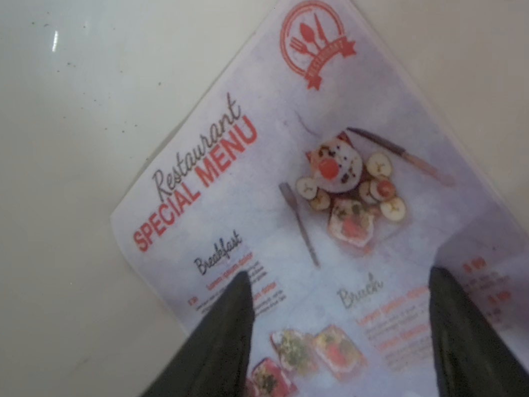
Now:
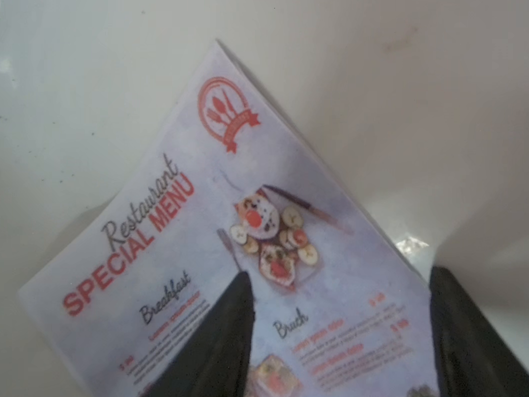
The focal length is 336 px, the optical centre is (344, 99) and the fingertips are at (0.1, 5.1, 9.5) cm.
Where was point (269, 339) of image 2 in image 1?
[330, 309]
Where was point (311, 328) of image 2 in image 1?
[384, 296]
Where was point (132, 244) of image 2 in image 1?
[178, 198]
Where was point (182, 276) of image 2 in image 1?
[232, 236]
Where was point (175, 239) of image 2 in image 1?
[225, 196]
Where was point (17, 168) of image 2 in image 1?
[81, 115]
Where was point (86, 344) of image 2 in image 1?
[158, 276]
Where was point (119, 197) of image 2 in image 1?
[170, 145]
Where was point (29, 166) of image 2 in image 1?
[93, 114]
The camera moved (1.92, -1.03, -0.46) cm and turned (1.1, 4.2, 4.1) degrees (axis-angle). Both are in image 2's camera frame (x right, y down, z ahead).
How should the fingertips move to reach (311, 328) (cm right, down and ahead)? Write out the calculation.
Match in image 1: (384, 296)
Lens distortion: small
With the camera's turn undone = (384, 296) rotated by (-1.1, -4.2, -4.1) degrees = (374, 301)
Shift in x = 374 − 311 = 63 px
Pixels from centre = 374 − 344 = 30 px
Depth = (focal length × move right − pixels from centre × move ahead) ÷ shift = (336 × 1.92 − 30 × (-0.46)) ÷ 63 = (645.12 − (-13.8)) ÷ 63 = 658.92 ÷ 63 = 10.5 cm
Right of the camera ≈ -1.0 cm
Down from the camera ≈ 6.7 cm
From the fingertips = (right, down, depth) − fingertips = (-1.0, 6.7, 10.5) − (0.1, 5.1, 9.5) = (-1.1, 1.6, 1.0) cm
Would closing now pinch that exact spot? no
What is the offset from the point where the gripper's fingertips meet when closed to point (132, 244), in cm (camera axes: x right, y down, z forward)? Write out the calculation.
Match in image 1: (178, 198)
Lens distortion: small
With the camera's turn undone = (178, 198) rotated by (-1.1, -4.2, -4.1) degrees = (153, 222)
Shift in y = 222 − 244 = -22 px
Pixels from centre = 222 − 99 = 123 px
Depth = (focal length × move down − pixels from centre × move ahead) ÷ shift = (336 × (-1.03) − 123 × (-0.46)) ÷ (-22) = (-346.08 − (-56.58)) ÷ (-22) = -289.5 ÷ (-22) = 13.2 cm
Right of the camera ≈ -8.4 cm
Down from the camera ≈ 5.3 cm
From the fingertips = (right, down, depth) − fingertips = (-8.4, 5.3, 13.2) − (0.1, 5.1, 9.5) = (-8.5, 0.2, 3.7) cm
Would closing now pinch that exact spot? no
